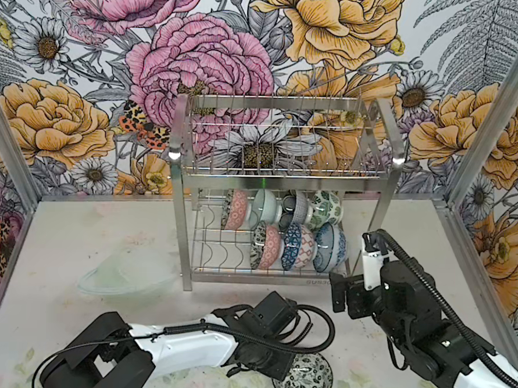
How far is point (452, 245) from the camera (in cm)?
113.7
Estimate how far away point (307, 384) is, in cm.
88.7
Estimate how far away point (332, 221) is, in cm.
105.9
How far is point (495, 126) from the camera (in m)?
1.073
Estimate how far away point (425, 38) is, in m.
0.940
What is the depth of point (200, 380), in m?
0.897
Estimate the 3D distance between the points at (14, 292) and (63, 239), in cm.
17.7
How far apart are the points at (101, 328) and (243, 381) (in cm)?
46.9
